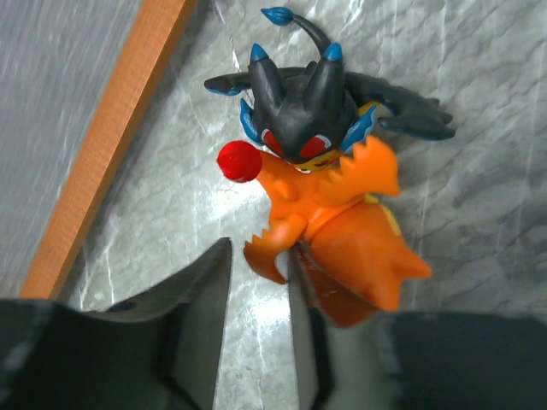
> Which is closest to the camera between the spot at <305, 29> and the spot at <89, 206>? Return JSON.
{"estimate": "spot at <305, 29>"}
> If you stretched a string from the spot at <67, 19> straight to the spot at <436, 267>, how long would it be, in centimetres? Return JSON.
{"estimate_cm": 24.9}
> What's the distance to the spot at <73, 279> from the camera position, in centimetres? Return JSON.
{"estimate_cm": 22.7}
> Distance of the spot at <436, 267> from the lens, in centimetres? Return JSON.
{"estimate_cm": 14.5}
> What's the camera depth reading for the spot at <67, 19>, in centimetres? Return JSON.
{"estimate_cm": 20.3}
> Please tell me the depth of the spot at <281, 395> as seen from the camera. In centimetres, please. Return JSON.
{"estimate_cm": 17.9}
